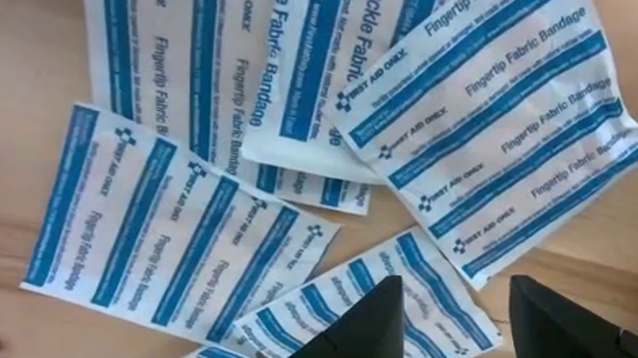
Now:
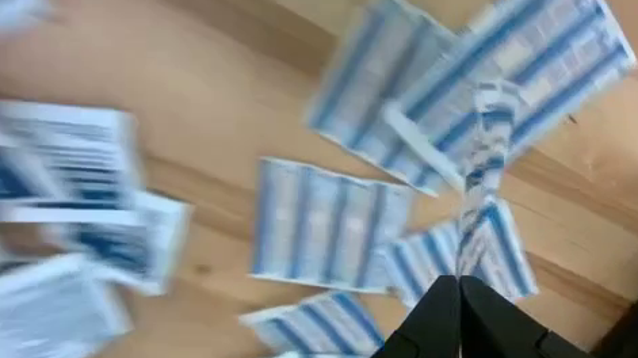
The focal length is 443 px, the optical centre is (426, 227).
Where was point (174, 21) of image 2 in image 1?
out of view
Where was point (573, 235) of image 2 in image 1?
[584, 202]
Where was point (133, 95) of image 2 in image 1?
out of view
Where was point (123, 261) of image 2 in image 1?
out of view
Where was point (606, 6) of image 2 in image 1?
out of view
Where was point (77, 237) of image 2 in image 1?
out of view
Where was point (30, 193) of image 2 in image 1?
out of view
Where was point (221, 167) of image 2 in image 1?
out of view
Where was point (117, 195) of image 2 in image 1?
out of view
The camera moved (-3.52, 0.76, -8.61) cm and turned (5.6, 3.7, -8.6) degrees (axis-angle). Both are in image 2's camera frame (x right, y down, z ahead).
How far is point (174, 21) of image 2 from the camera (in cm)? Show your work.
Match in image 1: out of view, so can't triangulate
Depth by eye ≈ 15.4 cm
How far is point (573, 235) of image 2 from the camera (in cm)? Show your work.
Match in image 1: (584, 202)
Lens distortion: small
Corrected for the turn = (584, 202) rotated by (-5.6, -3.7, 8.6) degrees = (551, 267)
Parallax in y = 267 - 235 = 32 px
Pixels from centre = 267 - 227 = 40 px
Depth = (focal length · move down - pixels from centre · move ahead) / parallax = (443 · 0.76 - 40 · (-8.61)) / 32 = (336.68 - (-344.4)) / 32 = 681.08 / 32 = 21.3 cm
